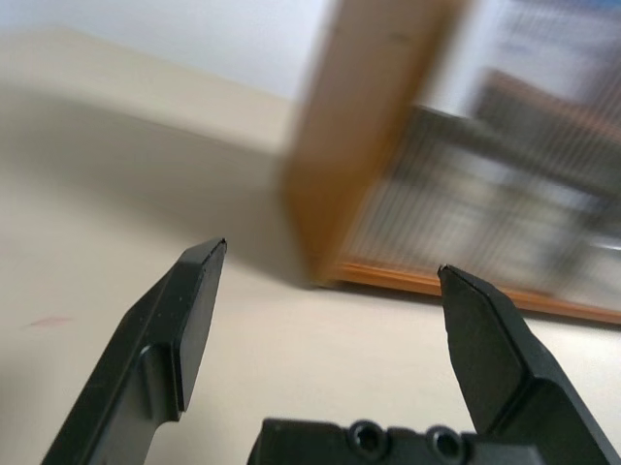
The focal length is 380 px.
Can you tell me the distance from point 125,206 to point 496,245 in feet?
0.724

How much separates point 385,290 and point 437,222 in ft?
0.172

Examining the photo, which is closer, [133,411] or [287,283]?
[133,411]

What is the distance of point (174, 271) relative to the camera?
81 millimetres

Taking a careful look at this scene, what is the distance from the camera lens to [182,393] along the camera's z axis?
0.073 meters

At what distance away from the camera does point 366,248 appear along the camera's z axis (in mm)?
213

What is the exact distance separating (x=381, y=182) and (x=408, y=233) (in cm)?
3.9

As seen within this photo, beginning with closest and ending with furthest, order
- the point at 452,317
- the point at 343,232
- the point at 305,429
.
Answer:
the point at 305,429 < the point at 452,317 < the point at 343,232

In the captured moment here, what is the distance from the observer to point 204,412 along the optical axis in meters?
0.128

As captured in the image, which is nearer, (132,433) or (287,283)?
(132,433)

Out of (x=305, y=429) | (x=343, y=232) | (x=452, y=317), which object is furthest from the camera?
(x=343, y=232)

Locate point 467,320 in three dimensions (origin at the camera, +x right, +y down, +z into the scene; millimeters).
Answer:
(38, 21, 92)

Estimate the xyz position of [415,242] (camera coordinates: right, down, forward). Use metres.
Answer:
(0.059, 0.005, 0.215)

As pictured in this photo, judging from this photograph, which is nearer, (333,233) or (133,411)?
(133,411)

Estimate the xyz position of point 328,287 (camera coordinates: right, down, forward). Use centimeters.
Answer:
(1.0, 3.1, 22.3)

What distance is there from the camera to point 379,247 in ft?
0.701

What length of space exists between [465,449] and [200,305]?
0.056 metres

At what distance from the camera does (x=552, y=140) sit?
19.0cm

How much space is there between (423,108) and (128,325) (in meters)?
0.146

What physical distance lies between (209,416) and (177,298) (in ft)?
0.237

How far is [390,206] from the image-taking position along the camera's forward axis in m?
0.197

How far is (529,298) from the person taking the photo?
25.6 cm

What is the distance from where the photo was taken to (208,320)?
3.60 inches
